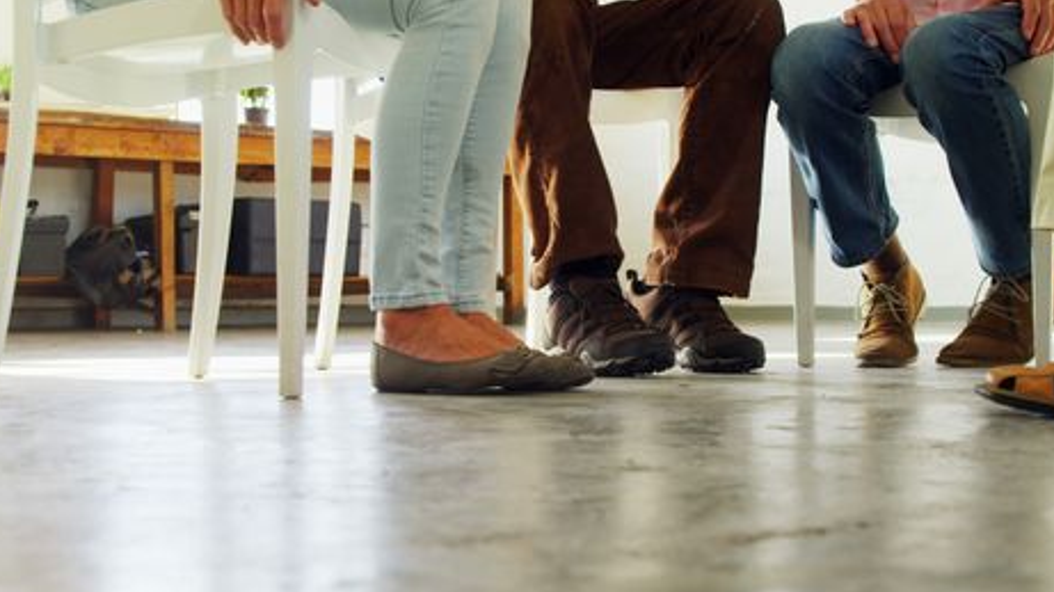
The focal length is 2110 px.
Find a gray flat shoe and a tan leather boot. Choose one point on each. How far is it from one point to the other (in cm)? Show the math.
Gray flat shoe: pixel (478, 373), depth ≈ 230.5 cm
Tan leather boot: pixel (890, 321), depth ≈ 293.5 cm
Offset in the image plane ≈ 53.7 cm
Depth offset = 293.5 − 230.5 = 63.0 cm
Straight-line distance = √(offset in the image plane² + depth offset²) = √(53.7² + 63.0²) = 82.8 cm
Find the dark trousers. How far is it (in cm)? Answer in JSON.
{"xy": [712, 124], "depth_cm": 272.8}
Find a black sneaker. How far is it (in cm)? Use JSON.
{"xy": [698, 328], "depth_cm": 268.8}
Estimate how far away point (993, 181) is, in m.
2.693
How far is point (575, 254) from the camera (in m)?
2.597
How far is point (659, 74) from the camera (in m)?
2.797
